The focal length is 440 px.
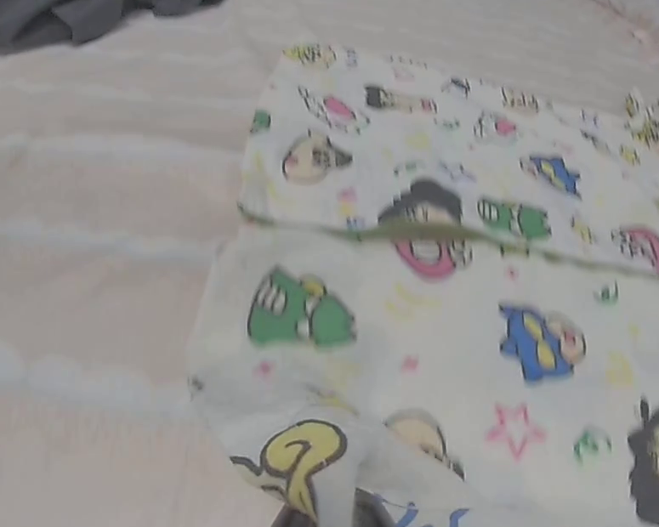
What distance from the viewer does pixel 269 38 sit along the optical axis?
0.41 m

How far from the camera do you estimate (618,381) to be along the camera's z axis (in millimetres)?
190

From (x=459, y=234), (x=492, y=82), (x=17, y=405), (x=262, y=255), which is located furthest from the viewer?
(x=492, y=82)

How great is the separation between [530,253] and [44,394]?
24.5cm

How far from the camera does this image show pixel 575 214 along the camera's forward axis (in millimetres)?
277

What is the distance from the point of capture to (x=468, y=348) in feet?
0.62

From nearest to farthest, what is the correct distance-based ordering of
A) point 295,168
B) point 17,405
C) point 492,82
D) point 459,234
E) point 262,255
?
point 17,405 → point 262,255 → point 459,234 → point 295,168 → point 492,82

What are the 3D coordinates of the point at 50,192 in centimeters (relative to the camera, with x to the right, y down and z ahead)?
(-15.9, -4.1, 22.5)

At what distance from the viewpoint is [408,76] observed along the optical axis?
1.243 ft

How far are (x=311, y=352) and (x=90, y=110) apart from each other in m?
0.25

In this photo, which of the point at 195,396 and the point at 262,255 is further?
the point at 262,255

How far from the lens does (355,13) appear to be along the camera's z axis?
0.51 m

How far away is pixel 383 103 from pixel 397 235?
0.524 feet

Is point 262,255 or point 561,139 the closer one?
point 262,255

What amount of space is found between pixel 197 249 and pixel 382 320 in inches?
3.78

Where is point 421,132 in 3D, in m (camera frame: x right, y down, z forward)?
(0.068, -0.098, 0.317)

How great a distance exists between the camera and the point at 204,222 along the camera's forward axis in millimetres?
225

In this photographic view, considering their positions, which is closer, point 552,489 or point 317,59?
point 552,489

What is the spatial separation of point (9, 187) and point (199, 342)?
0.532ft

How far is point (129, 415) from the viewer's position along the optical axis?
0.15m

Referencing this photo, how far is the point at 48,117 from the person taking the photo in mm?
275

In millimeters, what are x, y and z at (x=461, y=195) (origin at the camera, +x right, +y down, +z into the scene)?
(80, -42, 261)

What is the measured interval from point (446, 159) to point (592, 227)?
11.1 cm
